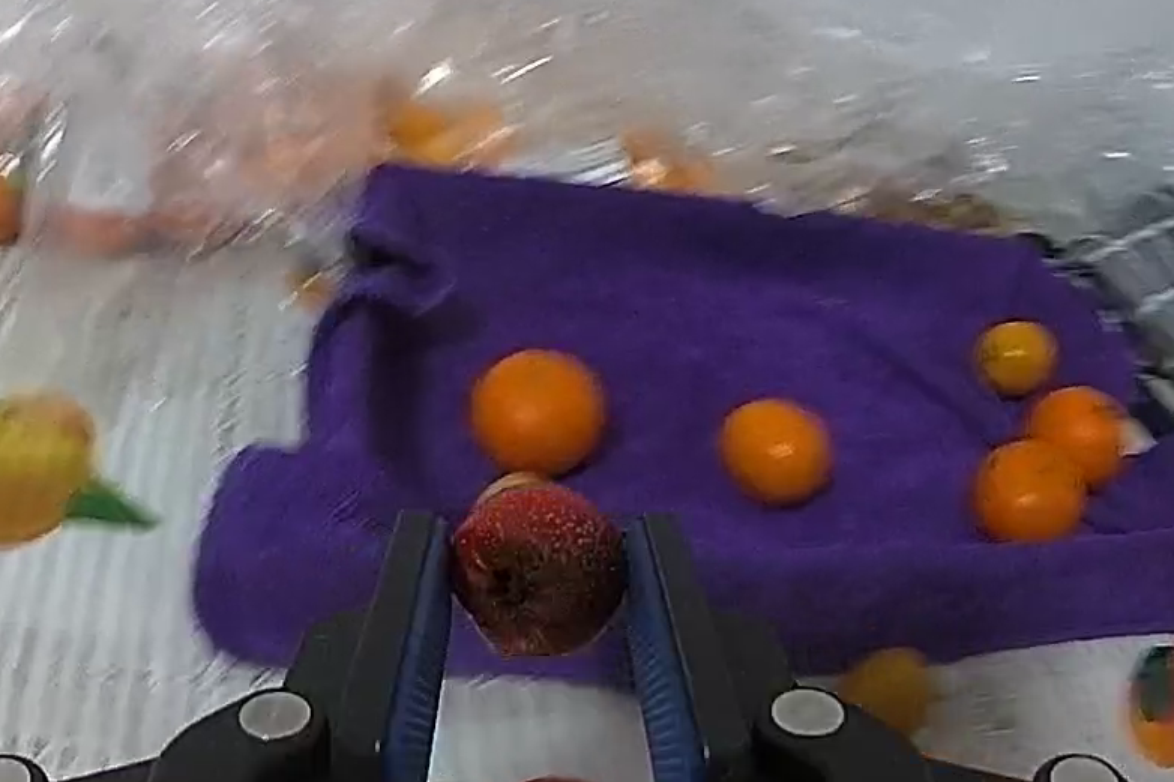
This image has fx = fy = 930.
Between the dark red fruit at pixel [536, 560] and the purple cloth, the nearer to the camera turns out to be the dark red fruit.
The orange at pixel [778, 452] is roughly 3.5 centimetres across.
